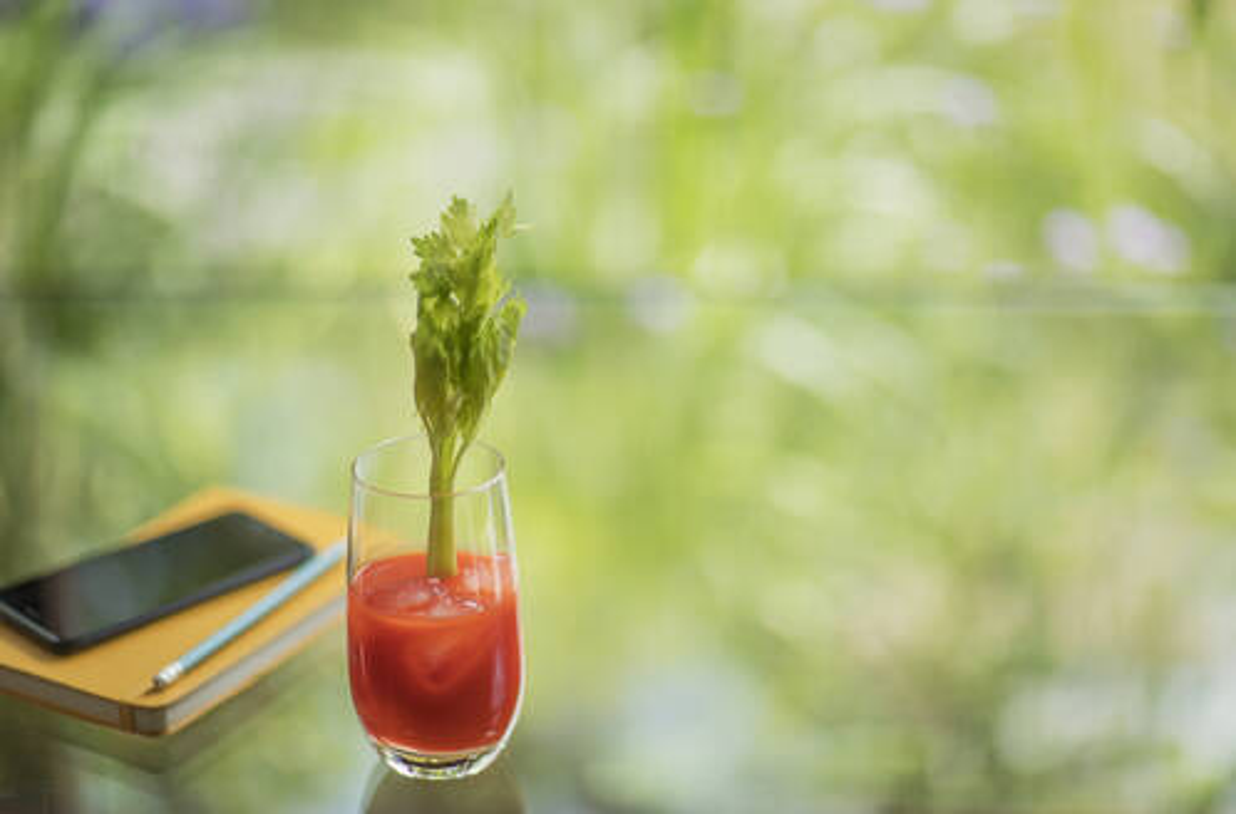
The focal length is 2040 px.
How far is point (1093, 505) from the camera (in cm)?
113.8
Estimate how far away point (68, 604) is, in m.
0.959
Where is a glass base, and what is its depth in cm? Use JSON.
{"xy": [438, 760], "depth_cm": 85.8}
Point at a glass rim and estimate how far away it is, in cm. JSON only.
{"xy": [428, 495], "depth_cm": 83.1}
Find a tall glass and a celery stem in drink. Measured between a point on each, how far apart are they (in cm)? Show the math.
Tall glass: pixel (433, 619), depth ≈ 83.4 cm
Celery stem in drink: pixel (440, 517), depth ≈ 83.3 cm
Gap in the image plane ≈ 4.2 cm
Depth gap = 83.4 - 83.3 = 0.1 cm
Straight-line distance = √(gap in the image plane² + depth gap²) = √(4.2² + 0.1²) = 4.2 cm
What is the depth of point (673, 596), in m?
1.015
